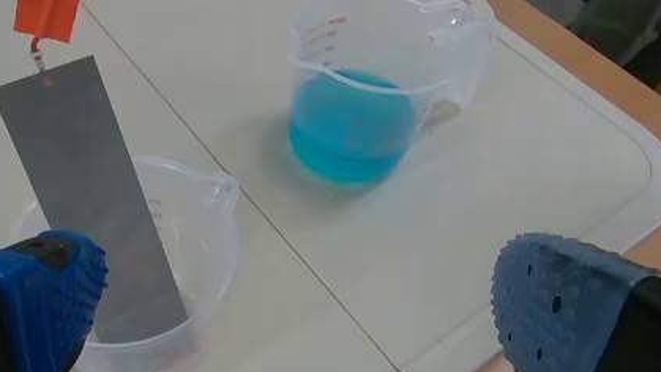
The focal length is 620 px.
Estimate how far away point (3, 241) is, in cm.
35.0
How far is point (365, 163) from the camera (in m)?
0.36
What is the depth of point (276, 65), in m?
0.44
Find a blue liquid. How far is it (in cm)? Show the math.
Position in the image: (351, 133)
Endpoints: (290, 117), (408, 148)
Apparent size = √((408 − 290)² + (148 − 117)²) = 122 px
True size ≈ 7.2 cm
Depth = focal length × true size / apparent size = 620 × 7.2 / 122 = 36.6 cm
